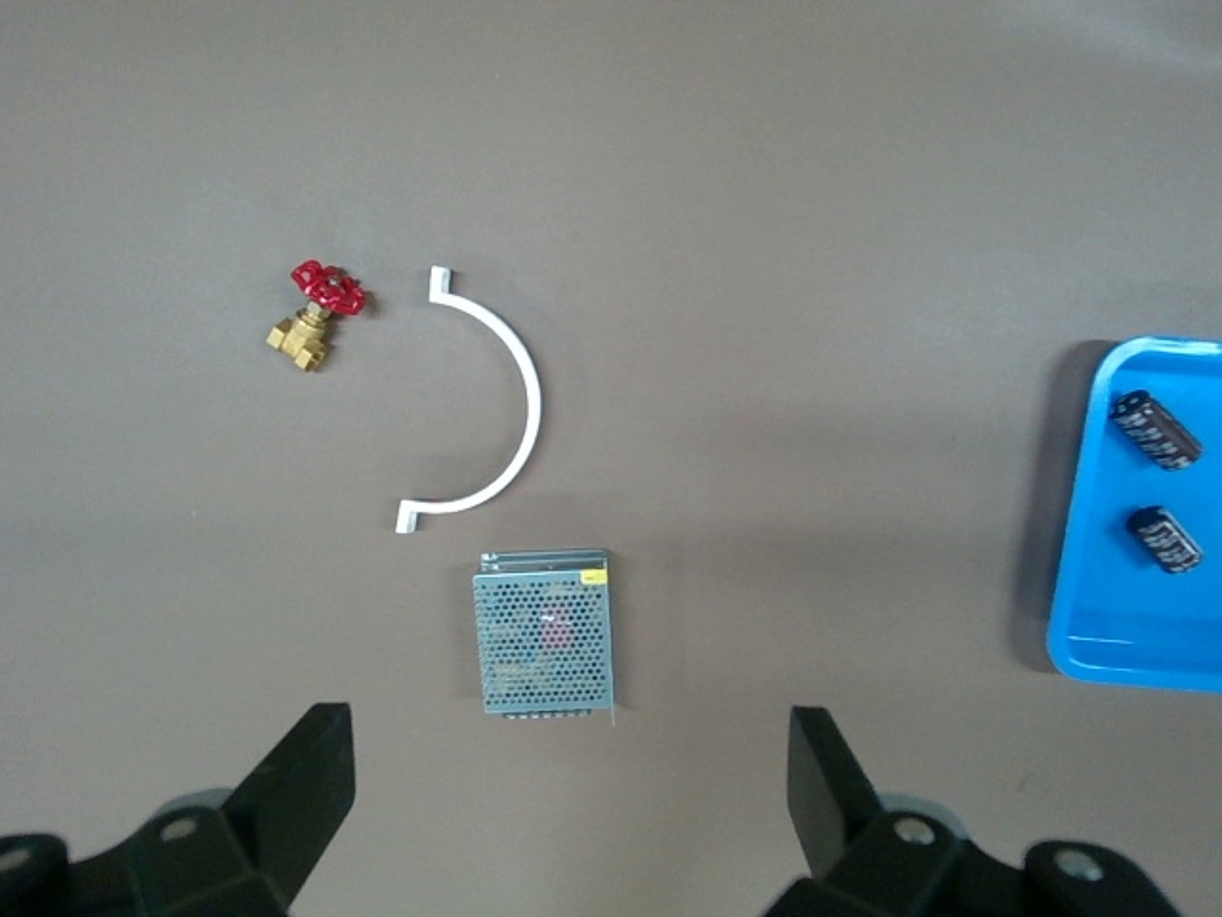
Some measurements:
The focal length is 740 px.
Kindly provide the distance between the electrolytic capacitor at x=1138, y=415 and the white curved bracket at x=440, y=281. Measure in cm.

Approximately 51.5 centimeters.

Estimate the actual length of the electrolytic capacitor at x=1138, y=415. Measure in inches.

My estimate is 2.6 inches.

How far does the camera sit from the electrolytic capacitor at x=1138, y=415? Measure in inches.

21.0 inches or so.

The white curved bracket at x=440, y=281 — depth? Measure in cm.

Depth: 52.8 centimeters.

